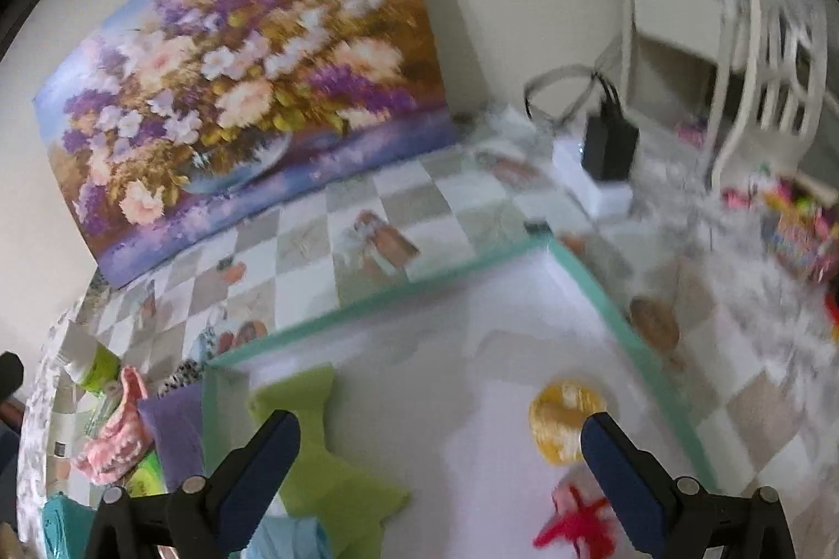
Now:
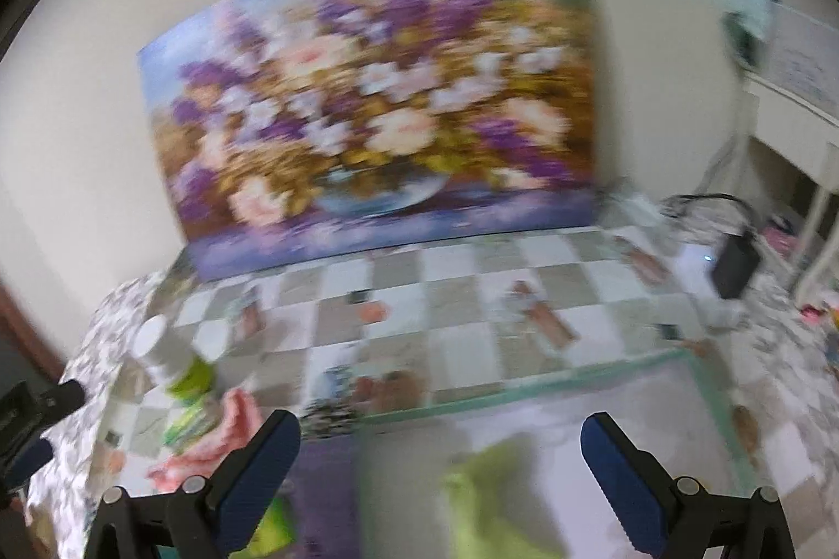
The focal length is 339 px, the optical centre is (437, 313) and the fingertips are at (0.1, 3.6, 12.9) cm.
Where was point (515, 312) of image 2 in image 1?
[355, 240]
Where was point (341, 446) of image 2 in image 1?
[192, 394]
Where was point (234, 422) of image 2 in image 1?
[128, 397]
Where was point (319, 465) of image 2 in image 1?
[173, 412]
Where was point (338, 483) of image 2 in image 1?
[187, 426]
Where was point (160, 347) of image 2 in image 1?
[67, 344]
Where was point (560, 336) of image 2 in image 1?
[401, 254]
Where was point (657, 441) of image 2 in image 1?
[520, 343]
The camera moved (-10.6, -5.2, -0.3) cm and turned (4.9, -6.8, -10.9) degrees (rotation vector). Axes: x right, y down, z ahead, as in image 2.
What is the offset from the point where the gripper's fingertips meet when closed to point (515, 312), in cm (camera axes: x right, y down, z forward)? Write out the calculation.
Match in image 1: (355, 240)
Lens distortion: small
Corrected for the turn = (355, 240) rotated by (-4.9, 6.8, 10.9) degrees = (409, 261)
Disparity in x = 409 - 515 = -106 px
Pixels from centre = 409 - 437 = -28 px
Depth = (focal length × move right - pixels from centre × move ahead) / disparity = (339 × (-10.6) - (-28) × (-0.3)) / (-106) = (-3593.4 - 8.4) / (-106) = -3601.8 / (-106) = 34.0 cm
Right of the camera ≈ 8.0 cm
Down from the camera ≈ -0.1 cm
Offset = (right, down, depth) - fingertips = (8.0, -0.1, 34.0) - (0.1, 3.6, 12.9) = (7.9, -3.7, 21.1) cm
Is that point where the fingertips would close? no
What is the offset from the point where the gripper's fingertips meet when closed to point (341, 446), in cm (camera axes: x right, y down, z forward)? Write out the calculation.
Match in image 1: (192, 394)
Lens distortion: too large to triangulate
Depth by eye ≈ 22.1 cm
Right of the camera ≈ -6.8 cm
Down from the camera ≈ 9.4 cm
Offset = (right, down, depth) - fingertips = (-6.8, 9.4, 22.1) - (0.1, 3.6, 12.9) = (-6.9, 5.8, 9.2) cm
Is that point where the fingertips would close? no
